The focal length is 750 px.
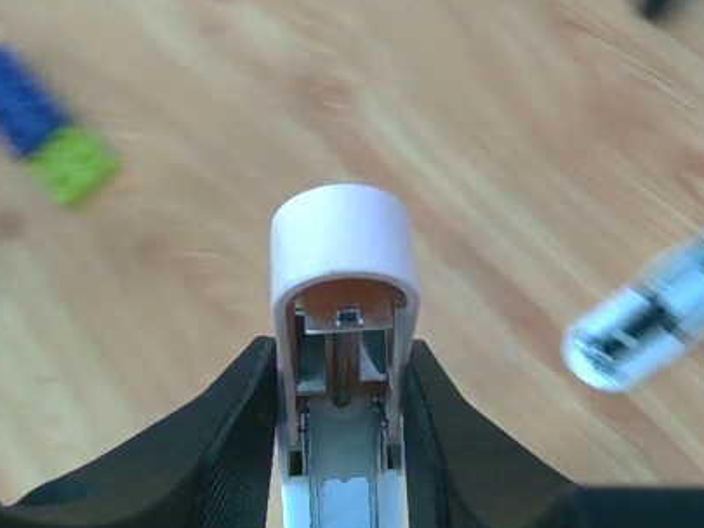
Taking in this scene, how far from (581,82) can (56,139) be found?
9.87 inches

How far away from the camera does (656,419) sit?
0.284 metres

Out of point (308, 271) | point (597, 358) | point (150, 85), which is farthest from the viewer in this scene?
point (150, 85)

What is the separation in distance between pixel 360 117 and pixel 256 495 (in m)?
0.260

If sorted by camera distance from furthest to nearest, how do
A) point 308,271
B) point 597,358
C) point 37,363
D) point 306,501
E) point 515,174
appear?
point 37,363 → point 515,174 → point 597,358 → point 306,501 → point 308,271

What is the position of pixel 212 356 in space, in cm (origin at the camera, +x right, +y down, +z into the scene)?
(-6.1, 4.1, 33.2)

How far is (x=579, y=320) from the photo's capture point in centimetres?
30.0

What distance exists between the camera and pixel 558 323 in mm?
302

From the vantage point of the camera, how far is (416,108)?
1.124 feet

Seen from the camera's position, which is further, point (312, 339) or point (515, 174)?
point (515, 174)

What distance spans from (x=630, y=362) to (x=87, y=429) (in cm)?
23.2

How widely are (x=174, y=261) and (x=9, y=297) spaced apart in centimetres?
8.6

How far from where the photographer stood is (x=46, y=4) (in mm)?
410

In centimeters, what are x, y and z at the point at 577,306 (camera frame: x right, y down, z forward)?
(9.2, 1.7, 30.2)

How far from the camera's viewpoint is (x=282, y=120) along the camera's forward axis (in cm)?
35.7

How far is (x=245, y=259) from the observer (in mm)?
341

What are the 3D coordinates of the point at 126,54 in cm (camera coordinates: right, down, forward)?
(-11.7, -10.8, 38.8)

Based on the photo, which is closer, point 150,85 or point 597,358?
point 597,358

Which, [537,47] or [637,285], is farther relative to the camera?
[537,47]

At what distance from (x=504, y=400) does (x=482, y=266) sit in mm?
57

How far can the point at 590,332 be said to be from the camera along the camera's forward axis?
0.289m

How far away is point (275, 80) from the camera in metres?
0.364

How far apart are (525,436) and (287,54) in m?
0.211
